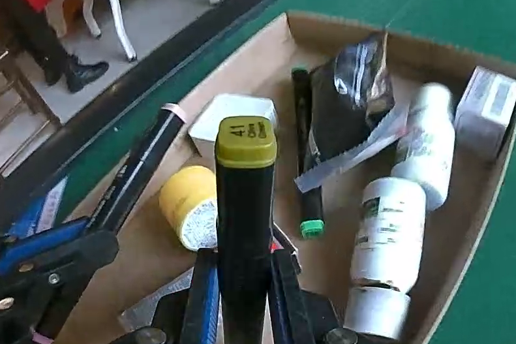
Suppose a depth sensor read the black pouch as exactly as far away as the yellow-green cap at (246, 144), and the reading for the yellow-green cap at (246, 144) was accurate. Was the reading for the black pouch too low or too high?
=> too low
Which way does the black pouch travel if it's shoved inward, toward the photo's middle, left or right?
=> left
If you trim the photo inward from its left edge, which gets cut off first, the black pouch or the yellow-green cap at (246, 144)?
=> the yellow-green cap
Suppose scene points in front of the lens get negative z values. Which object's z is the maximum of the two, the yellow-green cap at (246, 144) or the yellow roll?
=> the yellow-green cap
